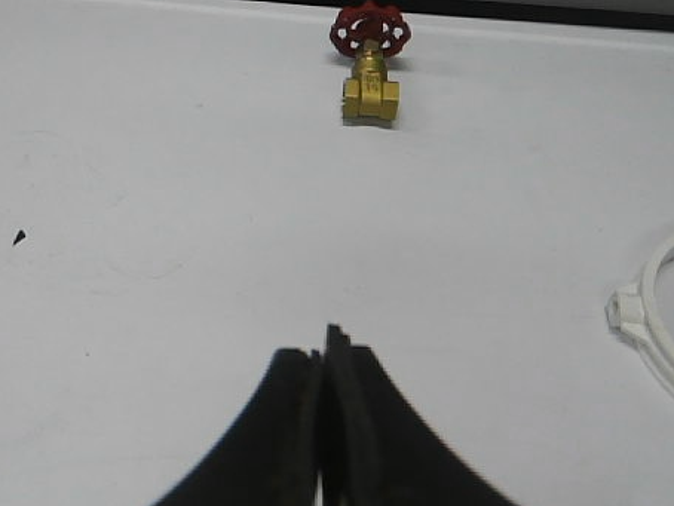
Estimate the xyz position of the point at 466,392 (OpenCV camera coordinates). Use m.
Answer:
(0.062, 0.066, 0.350)

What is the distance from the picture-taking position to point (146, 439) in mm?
321

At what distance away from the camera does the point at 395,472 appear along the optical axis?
8.1 centimetres

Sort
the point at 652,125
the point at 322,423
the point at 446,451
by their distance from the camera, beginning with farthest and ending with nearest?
the point at 652,125 > the point at 322,423 > the point at 446,451

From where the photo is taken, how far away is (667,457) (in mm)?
340

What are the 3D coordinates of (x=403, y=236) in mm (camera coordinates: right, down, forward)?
(37, -9, 404)

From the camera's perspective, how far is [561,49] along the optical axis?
51.9 centimetres

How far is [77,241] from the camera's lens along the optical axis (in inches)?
14.99

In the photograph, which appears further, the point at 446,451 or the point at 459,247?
the point at 459,247

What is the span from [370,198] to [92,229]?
15.4 centimetres

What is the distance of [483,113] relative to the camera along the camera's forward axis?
47.2cm

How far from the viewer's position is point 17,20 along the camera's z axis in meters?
0.482

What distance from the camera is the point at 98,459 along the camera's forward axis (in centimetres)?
31.4

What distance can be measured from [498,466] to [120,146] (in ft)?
0.887

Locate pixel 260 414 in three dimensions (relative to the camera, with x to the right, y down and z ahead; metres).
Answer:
(-0.010, 0.022, 0.098)

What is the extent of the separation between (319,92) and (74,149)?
0.512ft

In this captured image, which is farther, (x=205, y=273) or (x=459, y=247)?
(x=459, y=247)

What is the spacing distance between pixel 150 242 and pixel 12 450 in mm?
122

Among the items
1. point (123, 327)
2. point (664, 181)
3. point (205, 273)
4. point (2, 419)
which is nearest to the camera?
point (2, 419)

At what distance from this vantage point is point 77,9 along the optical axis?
497 mm

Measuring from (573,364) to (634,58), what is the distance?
0.264 meters

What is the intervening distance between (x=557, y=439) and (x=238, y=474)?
0.948 ft

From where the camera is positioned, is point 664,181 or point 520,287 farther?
point 664,181
